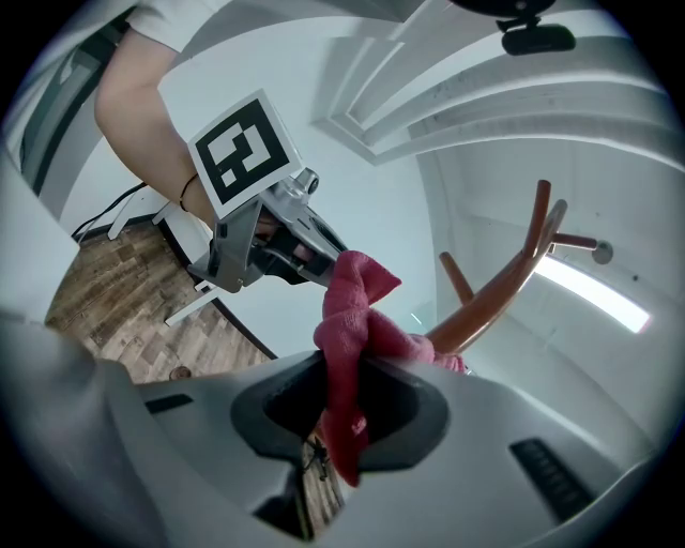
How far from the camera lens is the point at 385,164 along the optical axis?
1.251 metres

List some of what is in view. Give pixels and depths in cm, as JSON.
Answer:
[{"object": "pink cloth", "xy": [349, 353], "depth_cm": 9.5}, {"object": "pole", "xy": [488, 306], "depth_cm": 11.7}]

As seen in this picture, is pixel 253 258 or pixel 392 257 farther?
pixel 392 257

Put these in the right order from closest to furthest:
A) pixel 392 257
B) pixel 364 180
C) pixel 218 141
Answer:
pixel 218 141
pixel 364 180
pixel 392 257

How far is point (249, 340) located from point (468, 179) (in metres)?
3.146

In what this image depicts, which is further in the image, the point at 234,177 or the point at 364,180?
the point at 364,180

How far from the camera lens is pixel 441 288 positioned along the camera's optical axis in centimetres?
217.3

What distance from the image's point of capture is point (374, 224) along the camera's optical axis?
1.433m

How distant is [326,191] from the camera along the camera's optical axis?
1197 mm

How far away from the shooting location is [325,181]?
1.166 meters

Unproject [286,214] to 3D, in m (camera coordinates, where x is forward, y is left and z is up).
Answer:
(0.110, 0.040, 0.040)

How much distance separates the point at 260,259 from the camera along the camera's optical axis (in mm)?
151

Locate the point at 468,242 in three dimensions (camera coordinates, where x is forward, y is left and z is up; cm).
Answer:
(202.4, -189.1, 41.3)

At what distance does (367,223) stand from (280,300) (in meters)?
1.079

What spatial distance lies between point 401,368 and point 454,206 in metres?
2.271

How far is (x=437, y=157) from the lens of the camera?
4.514 ft

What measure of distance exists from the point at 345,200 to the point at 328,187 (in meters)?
0.176

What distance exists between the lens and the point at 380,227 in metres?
1.467
